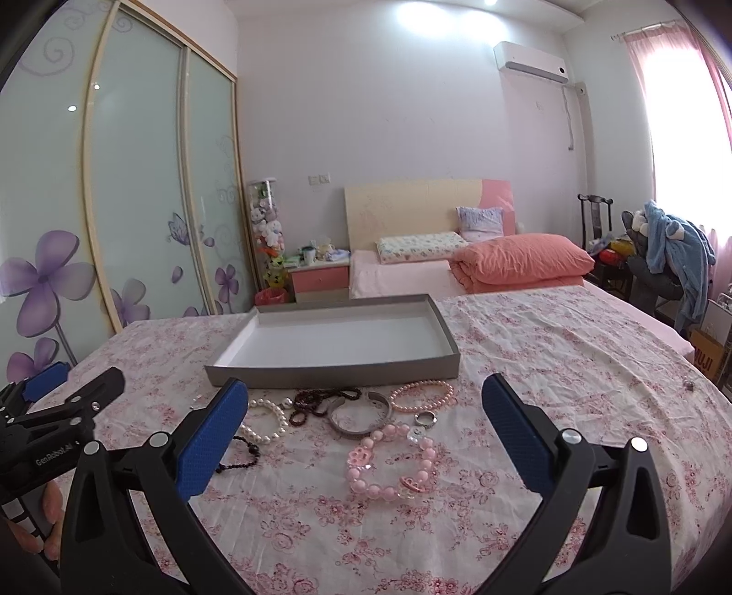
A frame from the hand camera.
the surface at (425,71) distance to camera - 1.9 m
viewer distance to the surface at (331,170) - 2.2 m
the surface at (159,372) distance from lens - 0.4 m
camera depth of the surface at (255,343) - 0.4 m
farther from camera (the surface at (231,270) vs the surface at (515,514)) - the surface at (231,270)
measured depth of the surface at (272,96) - 1.9 m
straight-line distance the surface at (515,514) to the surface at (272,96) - 2.8 m
